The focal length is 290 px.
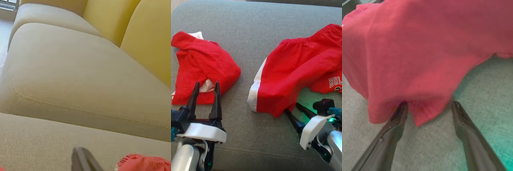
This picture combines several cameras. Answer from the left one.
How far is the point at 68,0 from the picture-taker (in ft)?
9.510

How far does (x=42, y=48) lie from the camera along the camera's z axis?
3.558 ft

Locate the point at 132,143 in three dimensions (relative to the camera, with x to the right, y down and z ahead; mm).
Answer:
(78, 97, 498)

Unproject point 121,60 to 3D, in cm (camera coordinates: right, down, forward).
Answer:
(13.7, -9.7, 125.0)

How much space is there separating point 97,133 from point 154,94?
43.3cm

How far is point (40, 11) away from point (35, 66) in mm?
1434

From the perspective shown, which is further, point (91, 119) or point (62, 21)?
point (62, 21)

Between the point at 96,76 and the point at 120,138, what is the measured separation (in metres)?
0.395

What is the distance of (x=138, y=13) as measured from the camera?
1.680 metres

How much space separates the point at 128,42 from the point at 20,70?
39.01 inches

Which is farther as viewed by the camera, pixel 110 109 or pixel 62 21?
pixel 62 21

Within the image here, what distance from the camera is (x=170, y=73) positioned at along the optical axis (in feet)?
3.848

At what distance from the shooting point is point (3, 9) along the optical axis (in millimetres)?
3814

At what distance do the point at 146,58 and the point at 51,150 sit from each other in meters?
1.089

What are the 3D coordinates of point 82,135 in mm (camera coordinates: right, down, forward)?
(-4, 81, 475)

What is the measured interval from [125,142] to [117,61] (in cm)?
73.1

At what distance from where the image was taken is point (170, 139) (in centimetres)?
75.9

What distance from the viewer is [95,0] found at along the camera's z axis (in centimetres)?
261.2

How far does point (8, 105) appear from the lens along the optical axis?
2.236 feet

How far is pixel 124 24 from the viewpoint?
1.863m
